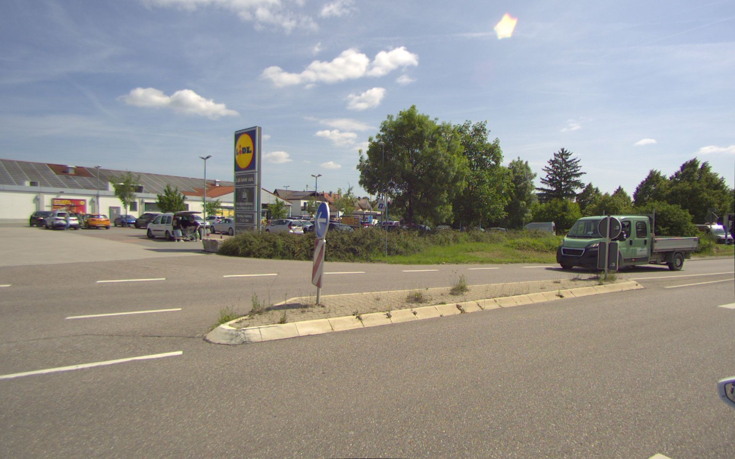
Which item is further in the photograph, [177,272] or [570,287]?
[177,272]

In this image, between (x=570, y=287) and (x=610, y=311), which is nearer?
(x=610, y=311)

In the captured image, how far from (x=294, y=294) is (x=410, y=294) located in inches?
85.2

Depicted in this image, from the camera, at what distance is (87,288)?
7954mm

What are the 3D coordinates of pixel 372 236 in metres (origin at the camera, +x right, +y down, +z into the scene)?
(0.11, 0.19, 17.16)

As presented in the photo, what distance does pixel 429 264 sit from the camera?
14.8 m

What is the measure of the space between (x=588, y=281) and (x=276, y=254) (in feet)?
38.2

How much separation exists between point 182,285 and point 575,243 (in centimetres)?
1404

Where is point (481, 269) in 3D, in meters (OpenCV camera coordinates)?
(3.92, 1.27, 13.37)

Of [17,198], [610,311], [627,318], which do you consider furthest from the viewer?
[17,198]

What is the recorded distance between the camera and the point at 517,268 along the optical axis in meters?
13.9

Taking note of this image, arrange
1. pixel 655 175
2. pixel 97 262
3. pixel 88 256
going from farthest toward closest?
pixel 655 175 > pixel 88 256 > pixel 97 262

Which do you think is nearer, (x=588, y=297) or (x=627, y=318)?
(x=627, y=318)

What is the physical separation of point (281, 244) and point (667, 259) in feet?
54.7

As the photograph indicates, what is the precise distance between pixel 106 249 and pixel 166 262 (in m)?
5.93

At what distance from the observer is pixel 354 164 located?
79.9ft

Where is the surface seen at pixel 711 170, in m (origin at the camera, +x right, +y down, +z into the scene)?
(40.19, -6.98, 44.40)

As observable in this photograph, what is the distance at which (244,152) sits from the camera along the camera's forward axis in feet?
61.5

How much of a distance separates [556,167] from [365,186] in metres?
65.8

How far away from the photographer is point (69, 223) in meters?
33.9

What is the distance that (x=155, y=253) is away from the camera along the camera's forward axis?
50.6ft

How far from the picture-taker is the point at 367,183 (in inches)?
904

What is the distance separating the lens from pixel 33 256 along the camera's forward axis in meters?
13.1
